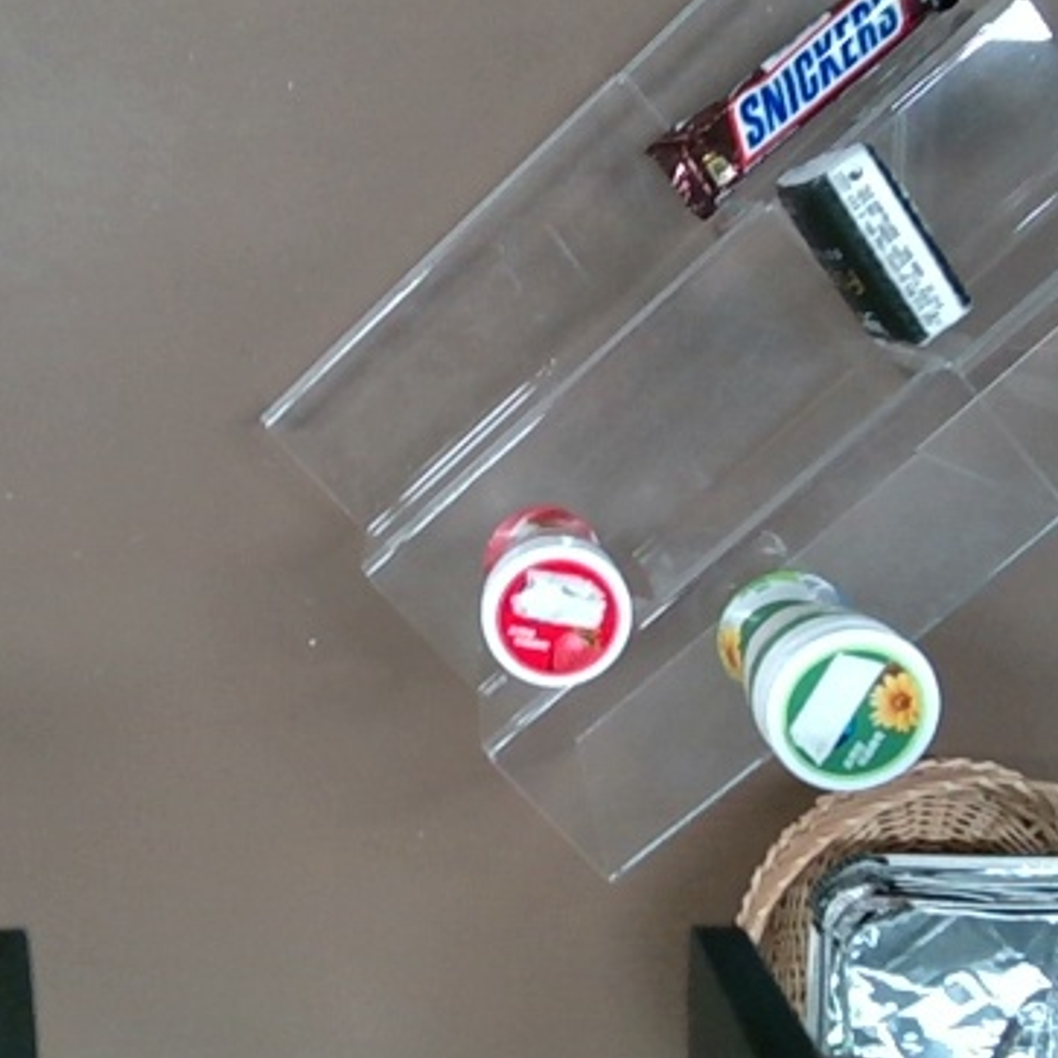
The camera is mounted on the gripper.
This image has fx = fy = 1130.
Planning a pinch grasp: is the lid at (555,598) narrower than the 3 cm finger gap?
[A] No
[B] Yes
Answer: A
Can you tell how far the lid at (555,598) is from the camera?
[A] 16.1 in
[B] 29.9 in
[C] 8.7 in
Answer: A
